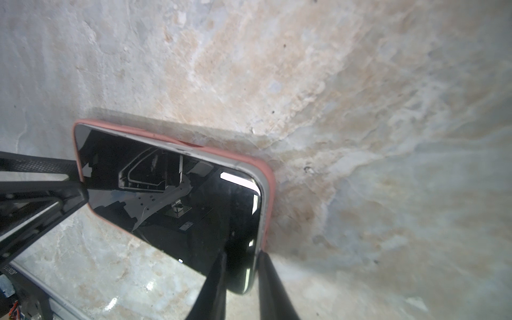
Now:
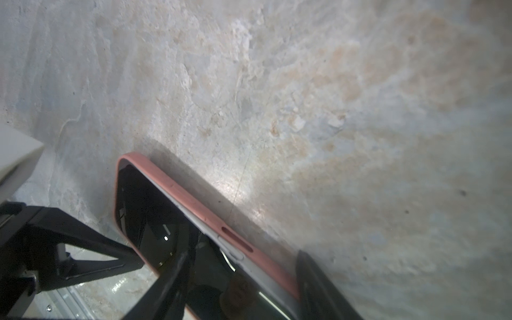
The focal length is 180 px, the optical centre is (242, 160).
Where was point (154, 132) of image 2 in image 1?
[84, 102]
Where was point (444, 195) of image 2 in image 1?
[303, 11]
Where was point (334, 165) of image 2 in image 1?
[220, 39]
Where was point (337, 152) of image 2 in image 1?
[217, 26]
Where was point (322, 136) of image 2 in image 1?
[202, 18]
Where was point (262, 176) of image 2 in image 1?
[174, 87]
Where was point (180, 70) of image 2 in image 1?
[83, 29]
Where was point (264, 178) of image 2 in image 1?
[176, 88]
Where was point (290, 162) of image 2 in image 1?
[189, 59]
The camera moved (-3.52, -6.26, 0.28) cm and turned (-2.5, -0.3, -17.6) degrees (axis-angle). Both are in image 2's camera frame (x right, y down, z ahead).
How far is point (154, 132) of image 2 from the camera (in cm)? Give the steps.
Same point in image 1: (84, 102)
Lens distortion: small
Corrected for the turn = (84, 102) rotated by (2.5, 0.3, 17.6) degrees = (109, 48)
Disparity in y = 48 - 132 = -84 px
Pixels from centre = 48 - 160 = -112 px
Depth = (focal length × move down - pixels from centre × move ahead) / disparity = (180 × (-6.26) - (-112) × 0.28) / (-84) = (-1126.8 - (-31.36)) / (-84) = -1095.44 / (-84) = 13.0 cm
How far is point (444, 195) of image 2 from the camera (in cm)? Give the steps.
Same point in image 1: (303, 11)
Lens distortion: small, but non-square pixels can throw off triangulation
Estimated depth ≈ 6.8 cm
